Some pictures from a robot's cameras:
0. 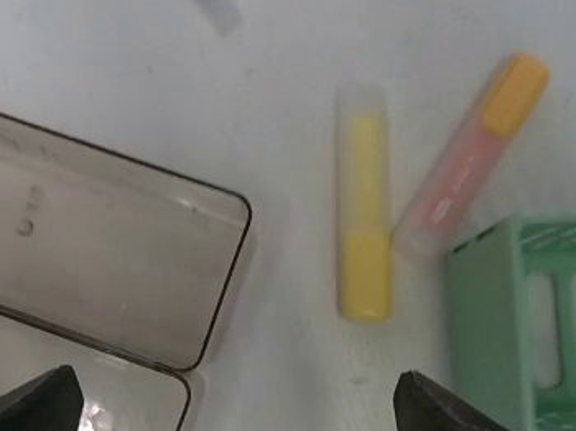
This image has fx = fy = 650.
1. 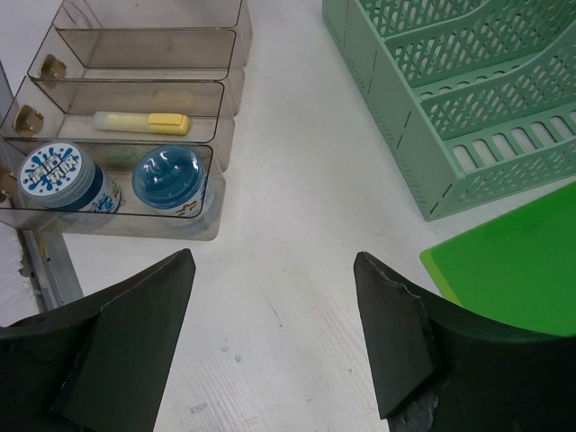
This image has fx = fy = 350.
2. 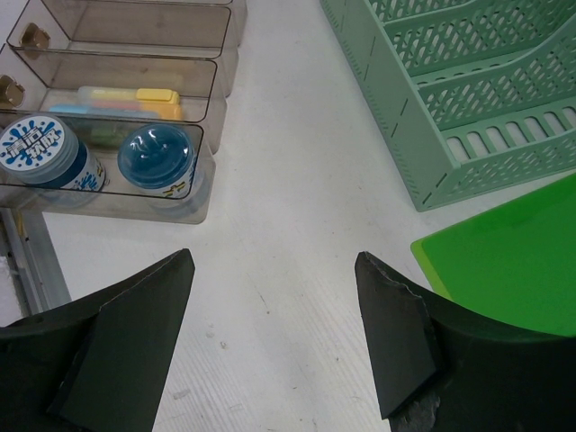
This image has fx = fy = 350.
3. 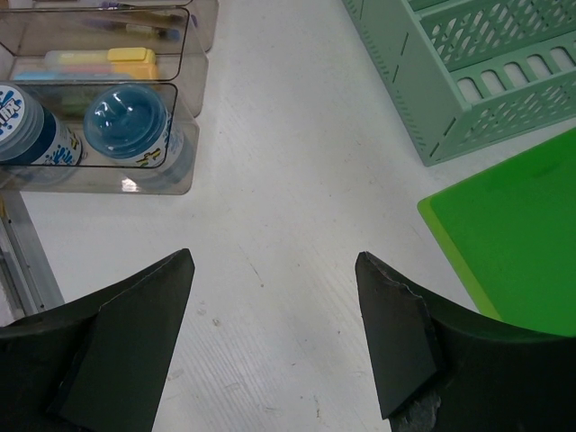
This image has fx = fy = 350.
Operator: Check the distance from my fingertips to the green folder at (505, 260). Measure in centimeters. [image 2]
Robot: about 28.2 centimetres
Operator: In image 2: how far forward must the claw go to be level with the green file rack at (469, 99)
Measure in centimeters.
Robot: about 22.9 centimetres
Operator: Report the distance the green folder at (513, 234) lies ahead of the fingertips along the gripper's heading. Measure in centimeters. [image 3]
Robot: about 9.6 centimetres
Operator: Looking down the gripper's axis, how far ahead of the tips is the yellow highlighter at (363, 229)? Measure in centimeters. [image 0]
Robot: about 15.1 centimetres
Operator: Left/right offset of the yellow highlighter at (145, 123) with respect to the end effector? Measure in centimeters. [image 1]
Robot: left: 16.3 centimetres
